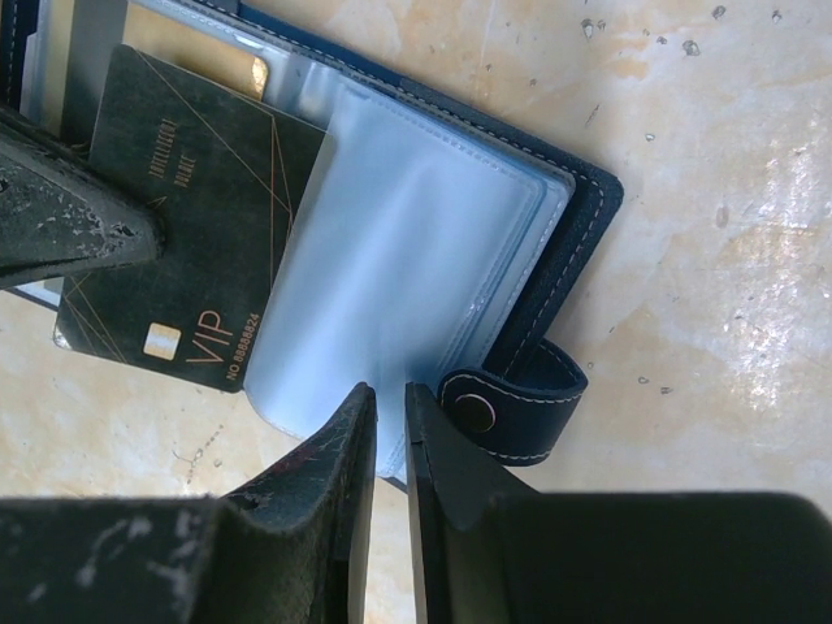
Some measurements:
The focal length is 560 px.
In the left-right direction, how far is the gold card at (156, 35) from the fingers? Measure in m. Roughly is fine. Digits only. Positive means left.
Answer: 0.05
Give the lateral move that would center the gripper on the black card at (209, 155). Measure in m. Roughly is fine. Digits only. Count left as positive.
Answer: 0.04
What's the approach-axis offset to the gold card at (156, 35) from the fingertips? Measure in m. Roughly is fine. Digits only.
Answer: 0.05
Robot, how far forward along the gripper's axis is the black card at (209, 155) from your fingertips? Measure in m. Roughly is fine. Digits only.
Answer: 0.04
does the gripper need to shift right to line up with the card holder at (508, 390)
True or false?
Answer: True.
